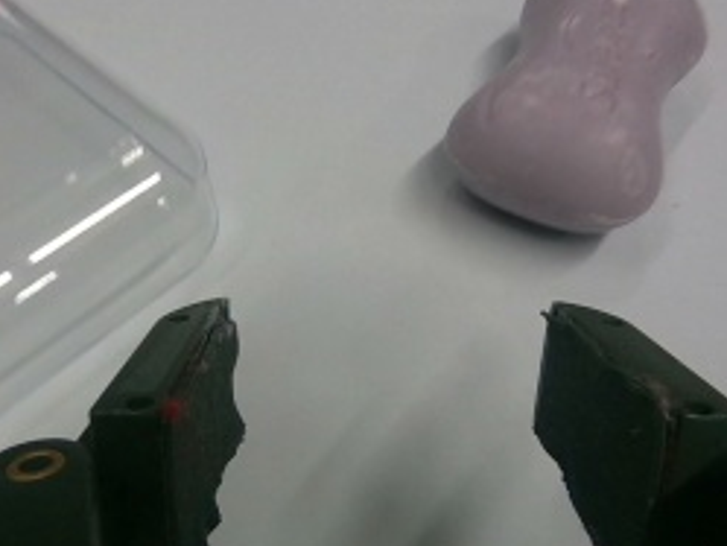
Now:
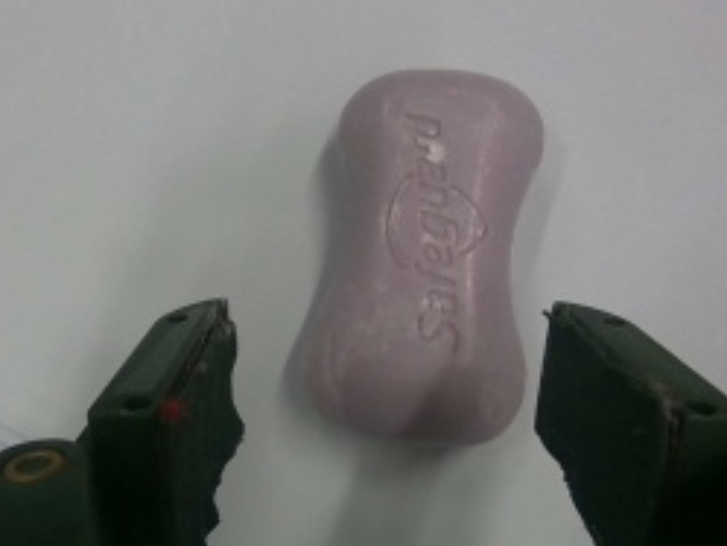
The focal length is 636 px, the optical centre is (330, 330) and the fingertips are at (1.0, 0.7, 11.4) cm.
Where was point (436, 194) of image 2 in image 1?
[614, 20]
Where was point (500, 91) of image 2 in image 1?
out of view
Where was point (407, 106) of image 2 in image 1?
out of view
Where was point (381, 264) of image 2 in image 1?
[554, 49]
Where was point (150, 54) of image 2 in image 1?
out of view
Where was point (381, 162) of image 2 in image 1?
out of view
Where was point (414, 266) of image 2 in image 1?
[584, 54]
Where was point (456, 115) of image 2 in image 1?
out of view
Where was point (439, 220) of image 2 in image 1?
[613, 34]
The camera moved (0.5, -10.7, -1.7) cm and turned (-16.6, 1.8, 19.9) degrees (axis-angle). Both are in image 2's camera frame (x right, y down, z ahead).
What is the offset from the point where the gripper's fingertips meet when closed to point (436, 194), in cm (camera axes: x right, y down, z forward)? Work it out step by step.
Same point in image 1: (614, 20)
Lens distortion: small
Corrected for the turn = (614, 20) rotated by (16.6, -1.8, -19.9) degrees = (470, -348)
Disparity in y = -348 − 194 = -542 px
Pixels from centre = -348 − 330 = -678 px
Depth = (focal length × move down − pixels from centre × move ahead) ÷ disparity = (636 × (-10.7) − (-678) × (-1.7)) ÷ (-542) = (-6805.2 − 1152.6) ÷ (-542) = -7957.8 ÷ (-542) = 14.7 cm
Right of the camera = (x − centre x) × depth ÷ focal length = (436 − 330) × 14.7 ÷ 636 = 2.4 cm
Down from the camera = (y − centre y) × depth ÷ focal length = (194 − 330) × 14.7 ÷ 636 = -3.1 cm
Offset = (right, down, depth) − fingertips = (2.4, -3.1, 14.7) − (1.0, 0.7, 11.4) = (1.4, -3.8, 3.3) cm
Would closing now pinch that exact spot? no
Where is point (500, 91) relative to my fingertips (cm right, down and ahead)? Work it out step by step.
Same point in image 1: out of view, so can't triangulate
Depth ≈ 15.2 cm
Right of the camera = (x − centre x) × depth ÷ focal length = (500 − 330) × 15.2 ÷ 636 = 4.1 cm
Down from the camera = (y − centre y) × depth ÷ focal length = (91 − 330) × 15.2 ÷ 636 = -5.7 cm
Offset = (right, down, depth) − fingertips = (4.1, -5.7, 15.2) − (1.0, 0.7, 11.4) = (3.1, -6.4, 3.8) cm
Would closing now pinch that exact spot? no
